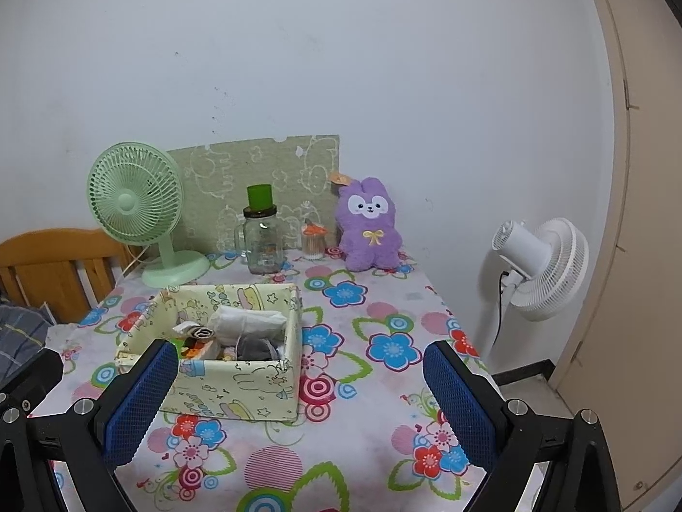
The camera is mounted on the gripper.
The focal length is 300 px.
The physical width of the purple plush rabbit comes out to 13.3 centimetres.
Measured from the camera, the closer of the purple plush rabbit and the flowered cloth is the flowered cloth.
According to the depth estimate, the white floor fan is 57.0 centimetres from the camera.
